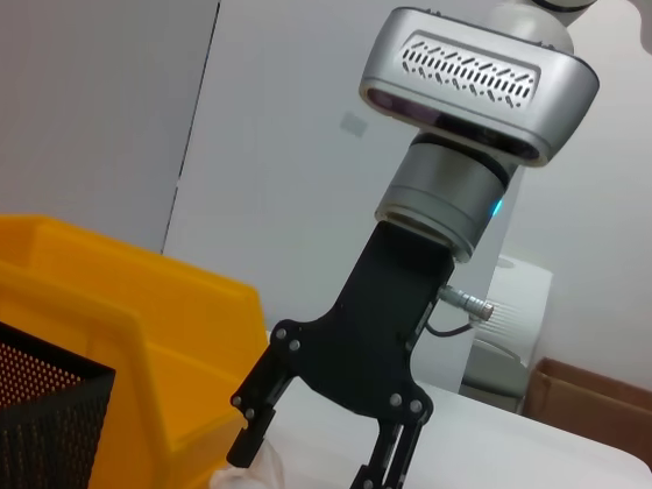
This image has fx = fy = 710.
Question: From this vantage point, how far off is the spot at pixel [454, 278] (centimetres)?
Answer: It's 84.5 cm away.

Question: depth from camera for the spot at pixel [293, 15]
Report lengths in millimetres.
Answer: The spot at pixel [293, 15] sits about 856 mm away.

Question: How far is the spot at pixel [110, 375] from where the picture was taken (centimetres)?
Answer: Close to 29.3 cm.

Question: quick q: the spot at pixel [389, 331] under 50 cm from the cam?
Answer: Yes.

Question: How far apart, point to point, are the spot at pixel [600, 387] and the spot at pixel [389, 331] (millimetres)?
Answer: Somewhere around 2595 mm.

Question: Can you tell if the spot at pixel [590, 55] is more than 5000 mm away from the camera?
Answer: No.

